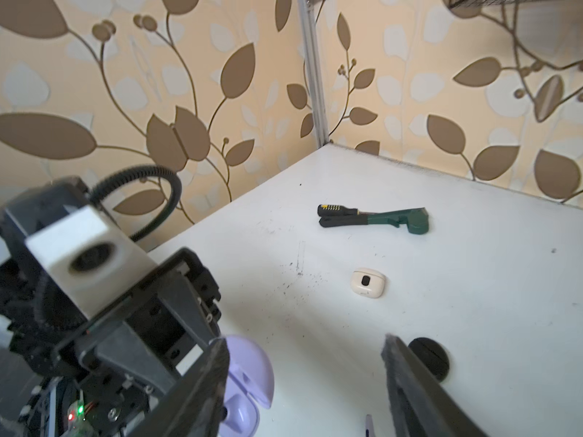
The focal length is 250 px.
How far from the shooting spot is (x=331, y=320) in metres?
0.385

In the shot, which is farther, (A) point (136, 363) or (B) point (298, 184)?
(B) point (298, 184)

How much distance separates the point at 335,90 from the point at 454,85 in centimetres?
36.2

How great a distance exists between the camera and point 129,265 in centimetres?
17.8

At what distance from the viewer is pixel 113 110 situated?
0.539 m

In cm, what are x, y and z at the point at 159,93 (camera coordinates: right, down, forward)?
(-30.1, -27.2, 57.6)

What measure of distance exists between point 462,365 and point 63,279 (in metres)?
0.397

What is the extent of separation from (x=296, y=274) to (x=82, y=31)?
58.4 cm

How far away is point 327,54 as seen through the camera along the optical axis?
0.740 meters

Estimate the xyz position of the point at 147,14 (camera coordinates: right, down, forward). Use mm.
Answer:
(-296, -397, 517)

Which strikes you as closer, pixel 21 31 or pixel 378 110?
pixel 21 31

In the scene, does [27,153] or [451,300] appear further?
[27,153]

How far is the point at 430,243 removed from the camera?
45.0 centimetres

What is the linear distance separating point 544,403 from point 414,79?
0.603 m

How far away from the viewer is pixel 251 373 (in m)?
0.137

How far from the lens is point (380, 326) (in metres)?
0.359

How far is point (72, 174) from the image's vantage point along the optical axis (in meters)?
0.540

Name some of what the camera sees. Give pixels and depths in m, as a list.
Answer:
- white case (367, 284): 0.390 m
- closed black case (430, 357): 0.298 m
